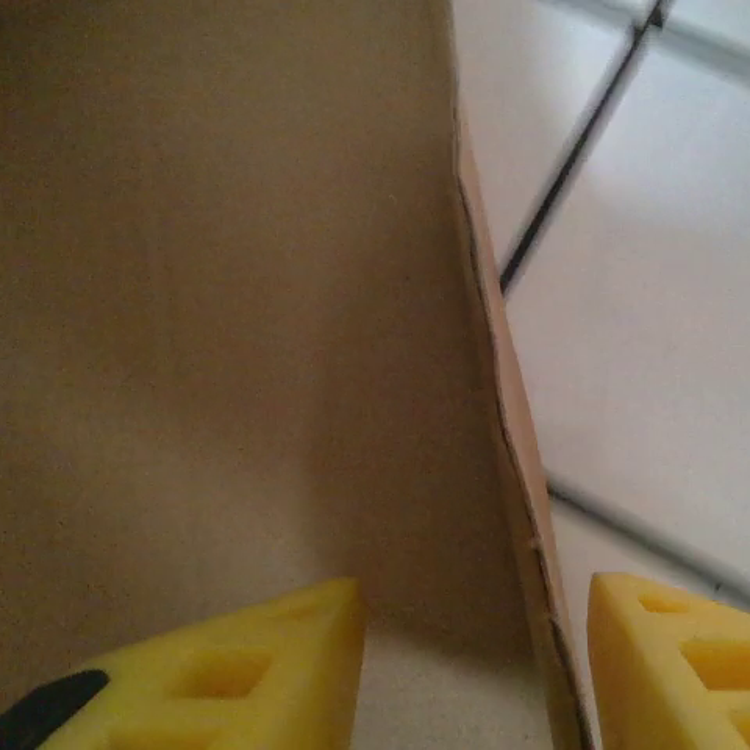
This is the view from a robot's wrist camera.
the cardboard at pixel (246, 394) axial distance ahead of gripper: 4.7 centimetres
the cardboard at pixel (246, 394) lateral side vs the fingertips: Left
